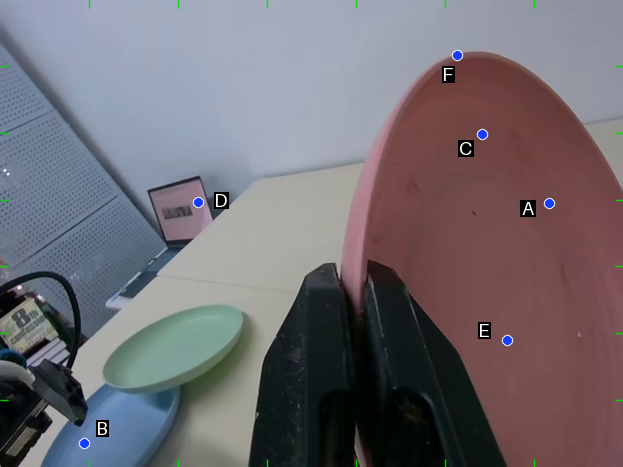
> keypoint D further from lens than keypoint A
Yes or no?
yes
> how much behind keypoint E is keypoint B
roughly 0.311 metres
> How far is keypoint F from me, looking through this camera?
roughly 0.128 metres
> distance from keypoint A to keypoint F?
roughly 0.092 metres
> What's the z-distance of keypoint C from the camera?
roughly 0.156 metres
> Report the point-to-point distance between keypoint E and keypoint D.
roughly 1.037 metres
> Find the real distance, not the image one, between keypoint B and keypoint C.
roughly 0.537 metres
